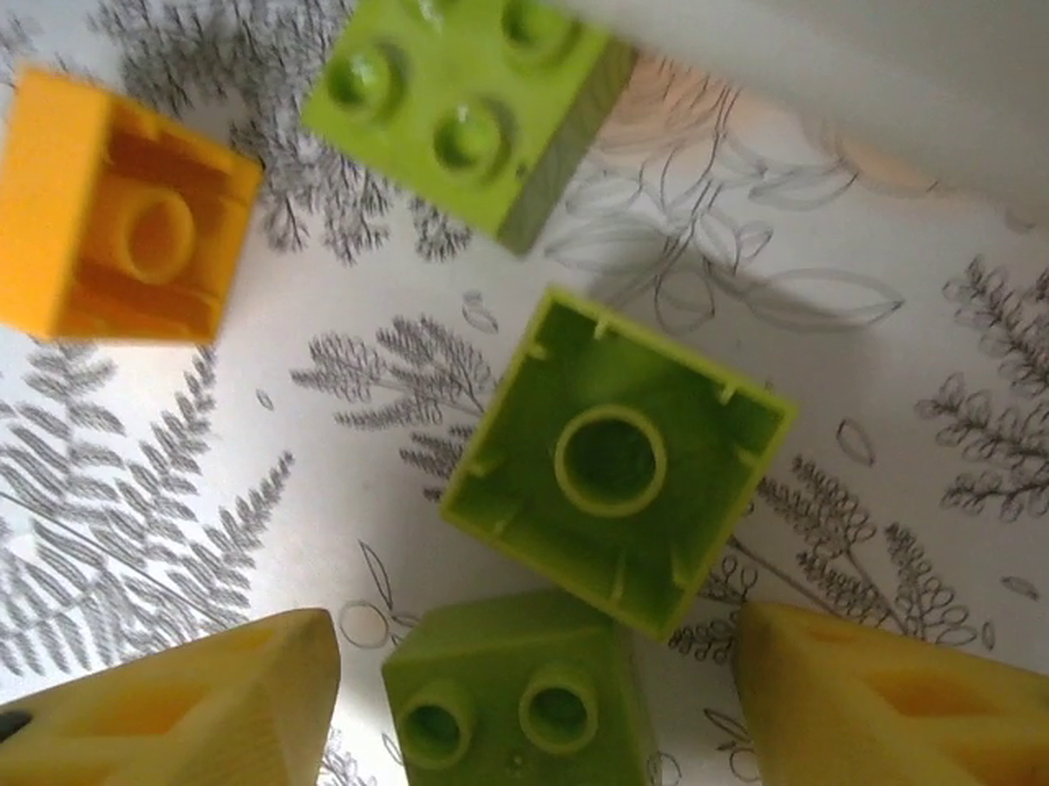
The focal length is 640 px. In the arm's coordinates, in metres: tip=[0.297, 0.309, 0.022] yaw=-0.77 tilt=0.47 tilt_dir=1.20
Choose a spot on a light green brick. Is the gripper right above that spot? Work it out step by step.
Light green brick: pixel (508, 688)
Where the gripper would land: (537, 636)
Error right in the picture ≈ -0.001 m
Error up in the picture ≈ -0.001 m
Picture right, in the arm's axes = (cos(yaw), sin(yaw)) = (cos(-0.77), sin(-0.77)) = (0.718, -0.696)
Picture up, in the arm's axes = (-sin(yaw), cos(yaw)) = (0.696, 0.718)
Move = error right × picture right + error up × picture up = -0.001 × (0.718, -0.696) + (-0.001) × (0.696, 0.718) = (-0.001, 0.000) m
Goal = tip + move = (0.297, 0.309) + (-0.001, 0.000) = (0.296, 0.309) m
Length of the move = √((-0.001)² + 0.000²) = 0.001 m
Lined up (within 0.02 m)? 0.001 < 0.02, so yes
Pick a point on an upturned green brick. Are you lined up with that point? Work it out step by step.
Upturned green brick: pixel (615, 459)
Where the gripper would land: (537, 636)
Error right in the picture ≈ 0.012 m
Error up in the picture ≈ 0.027 m
Picture right, in the arm's axes = (cos(yaw), sin(yaw)) = (cos(-0.77), sin(-0.77)) = (0.718, -0.696)
Picture up, in the arm's axes = (-sin(yaw), cos(yaw)) = (0.696, 0.718)
Move = error right × picture right + error up × picture up = 0.012 × (0.718, -0.696) + 0.027 × (0.696, 0.718) = (0.027, 0.011) m
Goal = tip + move = (0.297, 0.309) + (0.027, 0.011) = (0.324, 0.320) m
Length of the move = √(0.027² + 0.011²) = 0.029 m
Lined up (within 0.02 m)? 0.029 ≥ 0.02, so no
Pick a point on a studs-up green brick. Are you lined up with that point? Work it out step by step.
Studs-up green brick: pixel (467, 107)
Where the gripper would land: (537, 636)
Error right in the picture ≈ -0.005 m
Error up in the picture ≈ 0.071 m
Picture right, in the arm's axes = (cos(yaw), sin(yaw)) = (cos(-0.77), sin(-0.77)) = (0.718, -0.696)
Picture up, in the arm's axes = (-sin(yaw), cos(yaw)) = (0.696, 0.718)
Move = error right × picture right + error up × picture up = -0.005 × (0.718, -0.696) + 0.071 × (0.696, 0.718) = (0.046, 0.054) m
Goal = tip + move = (0.297, 0.309) + (0.046, 0.054) = (0.343, 0.363) m
Length of the move = √(0.046² + 0.054²) = 0.071 m
Lined up (within 0.02 m)? 0.071 ≥ 0.02, so no
